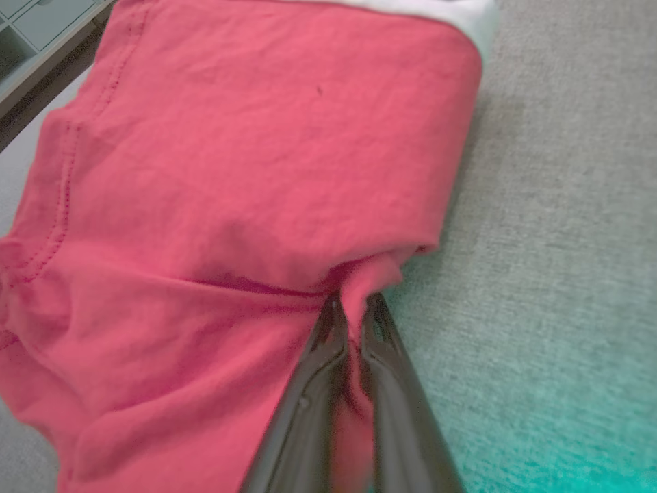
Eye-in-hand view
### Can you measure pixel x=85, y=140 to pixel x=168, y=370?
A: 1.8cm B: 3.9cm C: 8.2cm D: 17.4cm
C: 8.2cm

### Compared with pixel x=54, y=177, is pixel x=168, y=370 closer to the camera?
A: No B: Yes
B: Yes

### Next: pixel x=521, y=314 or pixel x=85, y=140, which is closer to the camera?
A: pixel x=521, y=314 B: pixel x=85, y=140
A: pixel x=521, y=314

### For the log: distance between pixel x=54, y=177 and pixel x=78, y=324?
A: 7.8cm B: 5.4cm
B: 5.4cm

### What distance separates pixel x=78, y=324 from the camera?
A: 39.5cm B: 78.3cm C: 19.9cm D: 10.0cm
D: 10.0cm

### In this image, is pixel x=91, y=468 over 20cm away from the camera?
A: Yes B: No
B: No

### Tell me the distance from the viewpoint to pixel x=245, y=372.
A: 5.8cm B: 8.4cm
B: 8.4cm

